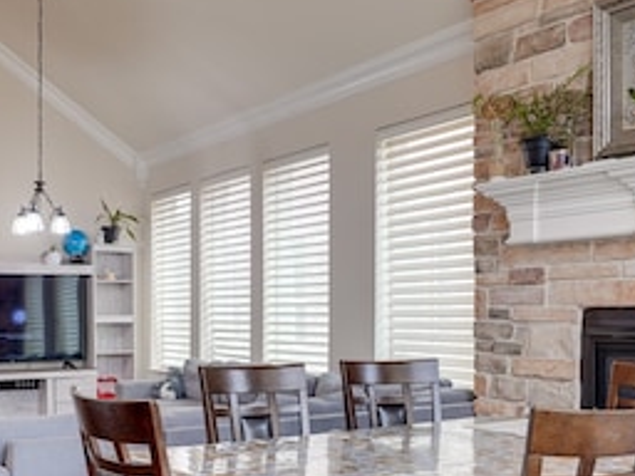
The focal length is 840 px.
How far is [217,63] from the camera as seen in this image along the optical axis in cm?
663

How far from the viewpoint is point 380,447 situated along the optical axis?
2409mm

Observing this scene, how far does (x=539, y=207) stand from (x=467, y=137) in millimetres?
1082

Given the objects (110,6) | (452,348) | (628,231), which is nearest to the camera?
(628,231)

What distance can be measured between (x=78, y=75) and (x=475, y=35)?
14.1ft

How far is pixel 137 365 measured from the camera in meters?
8.32

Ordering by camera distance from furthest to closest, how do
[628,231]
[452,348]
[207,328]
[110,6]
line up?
1. [207,328]
2. [110,6]
3. [452,348]
4. [628,231]

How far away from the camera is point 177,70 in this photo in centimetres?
700

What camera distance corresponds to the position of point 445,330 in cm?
524

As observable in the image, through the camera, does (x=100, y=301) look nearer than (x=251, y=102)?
No

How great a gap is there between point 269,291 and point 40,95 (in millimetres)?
3234

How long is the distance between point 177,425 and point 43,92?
574 centimetres

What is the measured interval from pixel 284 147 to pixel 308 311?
4.34ft

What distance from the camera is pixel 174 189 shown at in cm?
824

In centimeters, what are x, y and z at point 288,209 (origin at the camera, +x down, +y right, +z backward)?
(-21, -24, -673)

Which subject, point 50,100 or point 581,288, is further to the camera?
point 50,100

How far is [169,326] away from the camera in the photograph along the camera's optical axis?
8.28m

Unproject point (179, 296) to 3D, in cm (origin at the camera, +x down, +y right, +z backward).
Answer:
(58, -136, -813)

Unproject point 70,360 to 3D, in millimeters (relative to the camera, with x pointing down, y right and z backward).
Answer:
(1170, -2362, -7753)

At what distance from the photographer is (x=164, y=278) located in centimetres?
839

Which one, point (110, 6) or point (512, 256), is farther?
point (110, 6)

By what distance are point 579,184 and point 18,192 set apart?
5713mm

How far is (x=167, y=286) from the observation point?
8342mm
